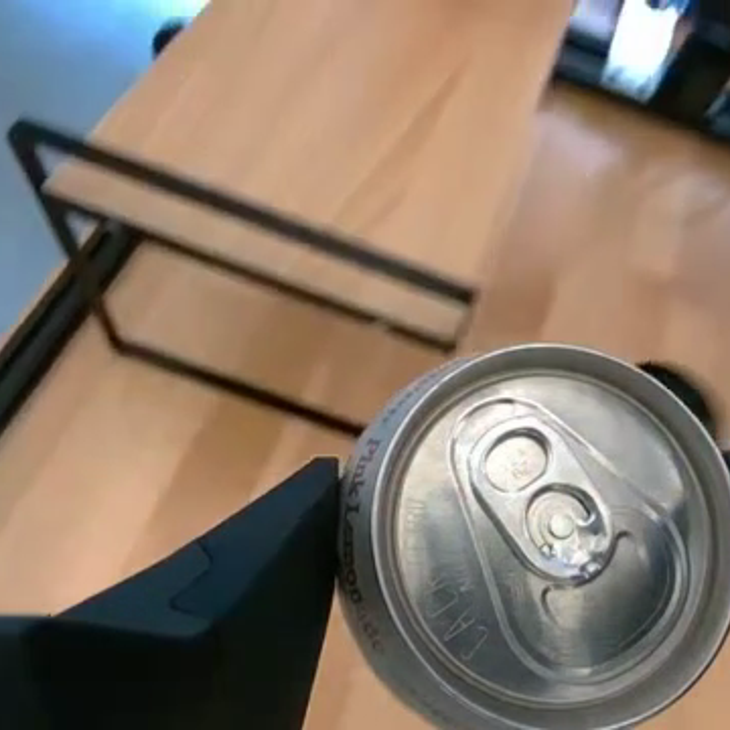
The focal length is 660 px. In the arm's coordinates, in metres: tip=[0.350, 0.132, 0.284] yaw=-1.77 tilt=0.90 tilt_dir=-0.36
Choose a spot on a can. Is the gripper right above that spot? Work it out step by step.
Can: at (542, 538)
Where the gripper would land: (506, 486)
Gap right in the image ≈ 0.002 m
Gap up in the image ≈ -0.013 m
Image right, in the arm's axes = (cos(yaw), sin(yaw)) = (cos(-1.77), sin(-1.77)) = (-0.198, -0.980)
Image up, in the arm's axes = (-sin(yaw), cos(yaw)) = (0.980, -0.198)
Move = gap right × image right + gap up × image up = 0.002 × (-0.198, -0.980) + (-0.013) × (0.980, -0.198) = (-0.013, 0.001) m
Target = tip + move = (0.350, 0.132) + (-0.013, 0.001) = (0.337, 0.133) m
Length of the move = √((-0.013)² + 0.001²) = 0.013 m
Lined up (within 0.02 m)? 0.013 < 0.02, so yes
